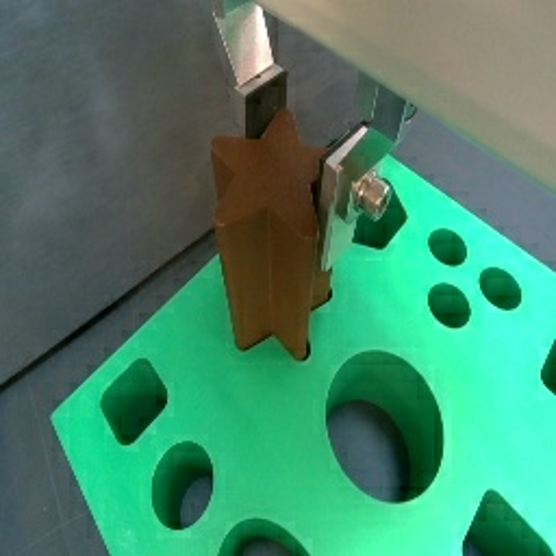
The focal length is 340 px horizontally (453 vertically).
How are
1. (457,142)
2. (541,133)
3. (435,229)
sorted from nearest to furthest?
(541,133) → (435,229) → (457,142)

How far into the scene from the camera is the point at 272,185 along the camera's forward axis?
0.410ft

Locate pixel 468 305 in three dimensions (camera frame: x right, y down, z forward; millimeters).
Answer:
(110, 10, 189)

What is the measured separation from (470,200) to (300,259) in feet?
0.789

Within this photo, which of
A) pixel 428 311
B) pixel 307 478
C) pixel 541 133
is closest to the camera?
pixel 541 133

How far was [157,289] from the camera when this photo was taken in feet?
0.851

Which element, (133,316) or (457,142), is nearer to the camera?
(133,316)

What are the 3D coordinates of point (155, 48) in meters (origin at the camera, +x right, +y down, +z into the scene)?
(-0.085, -0.127, 0.247)

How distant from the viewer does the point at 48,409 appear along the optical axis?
0.219 meters

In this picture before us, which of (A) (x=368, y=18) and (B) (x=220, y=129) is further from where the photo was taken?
(B) (x=220, y=129)

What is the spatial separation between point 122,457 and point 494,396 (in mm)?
178

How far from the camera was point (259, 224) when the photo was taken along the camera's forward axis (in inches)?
4.83

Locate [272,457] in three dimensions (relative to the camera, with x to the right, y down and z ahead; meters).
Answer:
(0.000, 0.060, 0.154)

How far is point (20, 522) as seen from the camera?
189 mm

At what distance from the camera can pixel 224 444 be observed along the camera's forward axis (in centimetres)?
15.8

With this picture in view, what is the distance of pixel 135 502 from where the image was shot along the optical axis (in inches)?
5.80

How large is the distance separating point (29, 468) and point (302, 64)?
0.977 feet

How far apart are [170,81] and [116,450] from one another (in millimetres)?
197

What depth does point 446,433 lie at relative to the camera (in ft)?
0.512

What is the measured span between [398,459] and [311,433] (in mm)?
69

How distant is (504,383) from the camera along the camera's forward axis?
16.6 cm

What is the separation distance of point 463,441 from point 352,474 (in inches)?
2.44
